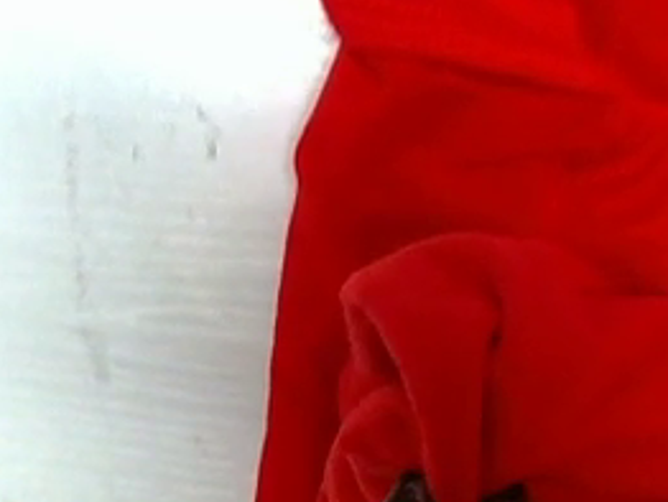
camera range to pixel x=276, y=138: 24.8 centimetres
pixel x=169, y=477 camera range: 26.6 centimetres
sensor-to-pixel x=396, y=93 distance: 23.6 centimetres
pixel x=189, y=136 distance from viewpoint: 24.9 centimetres
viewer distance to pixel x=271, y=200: 25.1 centimetres
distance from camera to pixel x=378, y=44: 23.2 centimetres
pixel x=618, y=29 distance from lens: 23.2 centimetres
